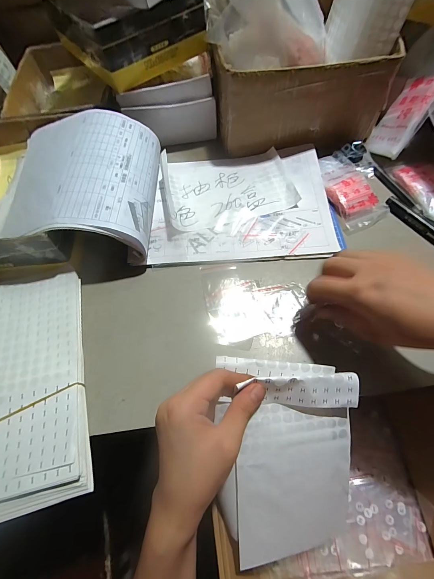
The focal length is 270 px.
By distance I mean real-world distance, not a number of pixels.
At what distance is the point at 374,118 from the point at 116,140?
0.400 metres

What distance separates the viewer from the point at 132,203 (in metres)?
0.347

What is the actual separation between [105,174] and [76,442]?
31.2 centimetres

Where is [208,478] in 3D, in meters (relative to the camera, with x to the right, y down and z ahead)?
(-0.007, 0.148, 0.201)

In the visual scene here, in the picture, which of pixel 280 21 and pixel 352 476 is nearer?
pixel 352 476

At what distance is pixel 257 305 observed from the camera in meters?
0.336

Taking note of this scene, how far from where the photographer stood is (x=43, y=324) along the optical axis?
322 mm

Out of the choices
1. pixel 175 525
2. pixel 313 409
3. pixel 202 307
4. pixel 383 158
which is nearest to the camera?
pixel 175 525

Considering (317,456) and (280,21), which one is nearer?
(317,456)

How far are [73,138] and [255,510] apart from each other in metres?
0.505

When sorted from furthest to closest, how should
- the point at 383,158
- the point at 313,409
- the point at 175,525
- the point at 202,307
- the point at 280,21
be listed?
1. the point at 383,158
2. the point at 280,21
3. the point at 202,307
4. the point at 313,409
5. the point at 175,525

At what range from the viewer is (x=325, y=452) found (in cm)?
26.9

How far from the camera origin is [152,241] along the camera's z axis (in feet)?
1.282

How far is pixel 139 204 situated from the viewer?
35.4cm

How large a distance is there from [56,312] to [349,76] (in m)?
0.502

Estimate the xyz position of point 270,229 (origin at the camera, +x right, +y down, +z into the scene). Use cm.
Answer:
(7.7, -8.4, 39.3)

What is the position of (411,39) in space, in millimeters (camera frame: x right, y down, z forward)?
(330, -421, 483)

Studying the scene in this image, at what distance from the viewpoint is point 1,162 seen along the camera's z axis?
0.471m

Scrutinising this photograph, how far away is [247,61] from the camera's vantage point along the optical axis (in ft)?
1.380

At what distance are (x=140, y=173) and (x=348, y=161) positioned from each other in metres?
0.323

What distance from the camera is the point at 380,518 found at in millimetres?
326

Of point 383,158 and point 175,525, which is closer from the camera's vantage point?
point 175,525

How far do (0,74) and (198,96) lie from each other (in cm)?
36.0
